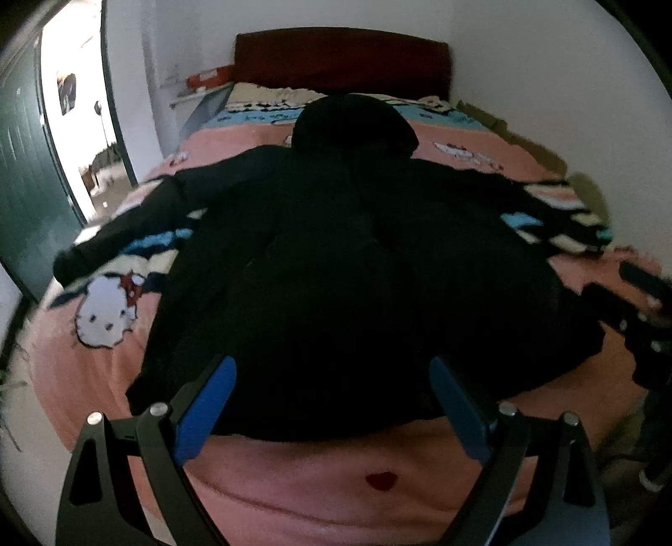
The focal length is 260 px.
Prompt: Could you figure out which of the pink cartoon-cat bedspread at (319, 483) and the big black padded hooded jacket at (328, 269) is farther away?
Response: The big black padded hooded jacket

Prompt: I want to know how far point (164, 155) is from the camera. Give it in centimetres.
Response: 105.8cm

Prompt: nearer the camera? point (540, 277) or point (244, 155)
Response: Point (540, 277)

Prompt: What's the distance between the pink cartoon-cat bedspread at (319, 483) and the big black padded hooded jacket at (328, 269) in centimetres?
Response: 17.8cm

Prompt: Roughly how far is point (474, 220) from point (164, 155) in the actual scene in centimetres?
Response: 147.1cm

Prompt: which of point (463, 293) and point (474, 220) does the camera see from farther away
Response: Point (474, 220)

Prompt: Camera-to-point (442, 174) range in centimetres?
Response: 49.0cm

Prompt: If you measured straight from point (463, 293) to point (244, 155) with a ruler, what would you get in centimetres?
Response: 46.2cm

